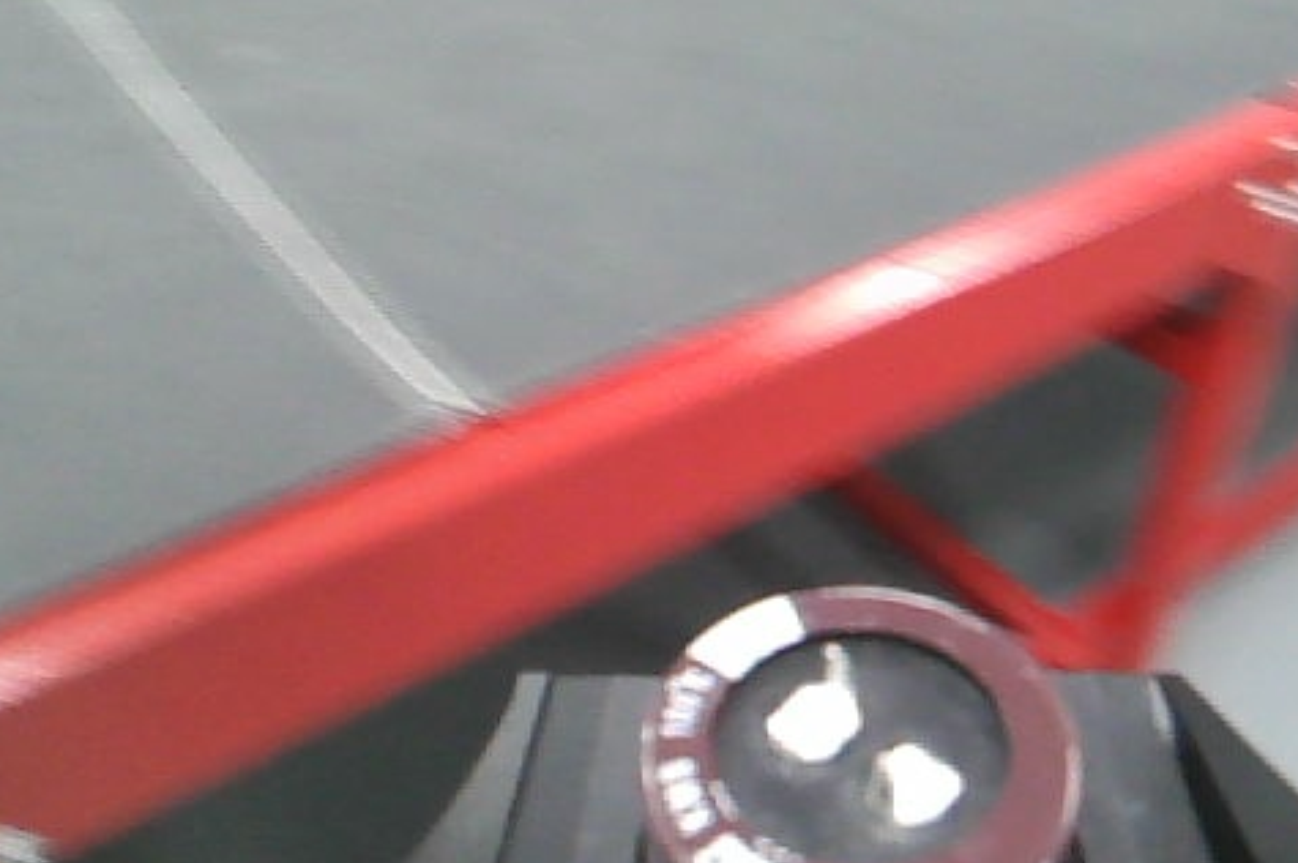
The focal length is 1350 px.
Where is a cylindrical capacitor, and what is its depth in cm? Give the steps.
Position in the image: (864, 757)
Edges: (649, 846), (1067, 846)
Span in the image = 1067 - 649 = 418 px
Real span ~ 2.7 cm
Distance from the camera = focal length * real span / span in the image = 1350 * 2.7 / 418 = 8.7 cm
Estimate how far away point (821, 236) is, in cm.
70.9
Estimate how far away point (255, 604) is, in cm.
50.5
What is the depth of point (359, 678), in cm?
54.0
